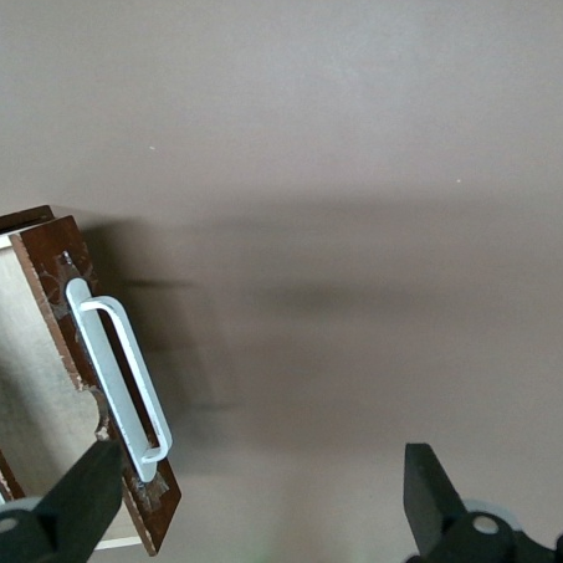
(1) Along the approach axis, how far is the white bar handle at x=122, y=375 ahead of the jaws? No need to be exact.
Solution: Close to 29 cm.
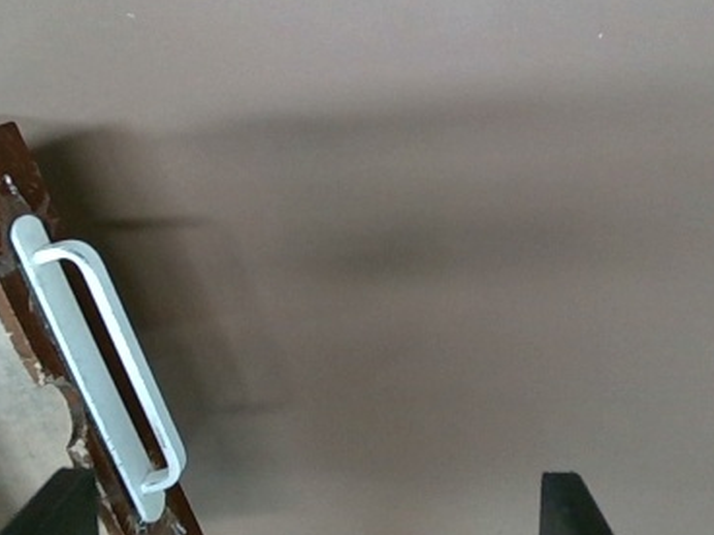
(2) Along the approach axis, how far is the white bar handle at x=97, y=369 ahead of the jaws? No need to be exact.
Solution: Close to 29 cm.
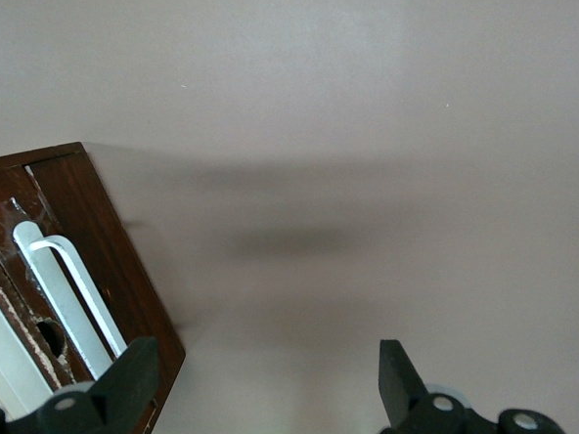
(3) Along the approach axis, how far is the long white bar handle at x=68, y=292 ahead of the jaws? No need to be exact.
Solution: Close to 22 cm.
